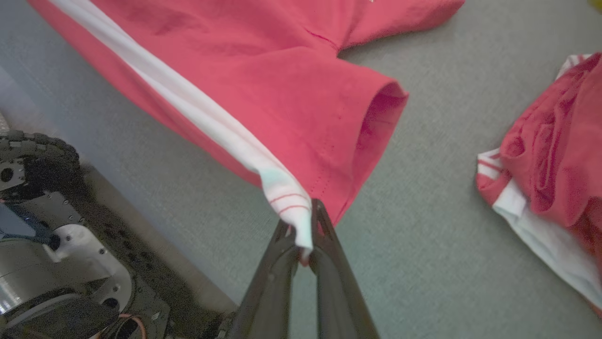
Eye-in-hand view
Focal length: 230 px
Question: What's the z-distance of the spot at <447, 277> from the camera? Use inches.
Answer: About 6.7 inches

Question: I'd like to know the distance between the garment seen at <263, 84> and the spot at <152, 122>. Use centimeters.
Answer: About 10.6 centimeters

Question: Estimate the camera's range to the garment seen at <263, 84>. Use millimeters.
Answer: About 148 millimeters

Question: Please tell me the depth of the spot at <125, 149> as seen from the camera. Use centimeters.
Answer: About 19.0 centimeters

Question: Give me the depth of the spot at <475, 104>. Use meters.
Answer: About 0.185 meters

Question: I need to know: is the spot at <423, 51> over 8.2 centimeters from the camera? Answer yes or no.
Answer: Yes

